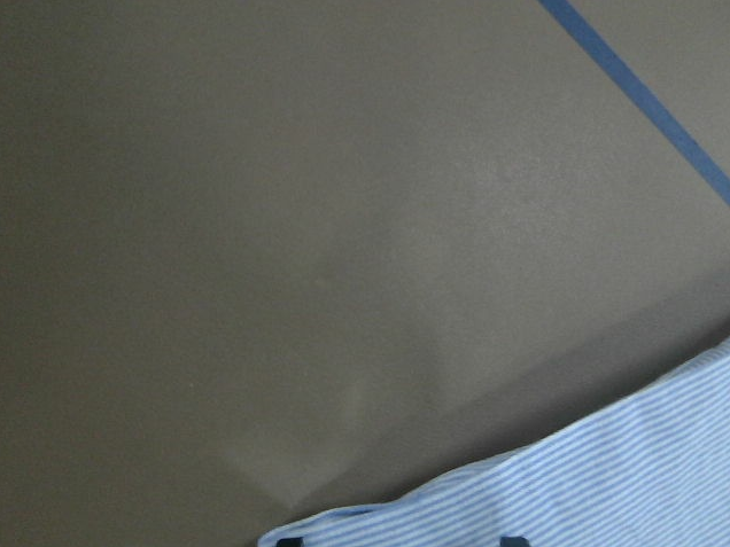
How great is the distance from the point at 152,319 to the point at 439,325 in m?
0.089

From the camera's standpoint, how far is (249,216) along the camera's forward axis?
15.7 centimetres

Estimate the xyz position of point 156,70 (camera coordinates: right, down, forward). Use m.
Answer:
(-0.058, -0.057, 0.150)

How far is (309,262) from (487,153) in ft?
0.251

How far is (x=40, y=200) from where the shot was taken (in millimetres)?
138

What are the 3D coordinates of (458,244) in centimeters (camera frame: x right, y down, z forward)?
(3.2, -1.0, 18.3)

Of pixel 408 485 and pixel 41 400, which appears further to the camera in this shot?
pixel 408 485

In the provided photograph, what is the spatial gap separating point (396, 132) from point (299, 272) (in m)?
0.057

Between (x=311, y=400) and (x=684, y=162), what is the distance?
18.5cm

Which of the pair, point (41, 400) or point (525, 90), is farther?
point (525, 90)

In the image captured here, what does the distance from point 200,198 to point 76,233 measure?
33 millimetres

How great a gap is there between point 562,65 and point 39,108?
0.580ft

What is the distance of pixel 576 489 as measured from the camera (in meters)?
0.182

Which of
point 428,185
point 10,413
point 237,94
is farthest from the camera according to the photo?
point 428,185

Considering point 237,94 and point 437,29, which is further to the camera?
point 437,29

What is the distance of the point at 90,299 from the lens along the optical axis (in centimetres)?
14.1

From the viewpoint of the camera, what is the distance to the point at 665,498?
0.200 meters

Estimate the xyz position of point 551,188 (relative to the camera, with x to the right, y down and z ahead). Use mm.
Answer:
(69, -32, 199)

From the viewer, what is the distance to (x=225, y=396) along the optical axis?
0.152 m

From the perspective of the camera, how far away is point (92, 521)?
138mm

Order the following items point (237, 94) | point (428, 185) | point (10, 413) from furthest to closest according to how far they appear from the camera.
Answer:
point (428, 185) > point (237, 94) > point (10, 413)

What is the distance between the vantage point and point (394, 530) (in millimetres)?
160

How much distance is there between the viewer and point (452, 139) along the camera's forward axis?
0.185m
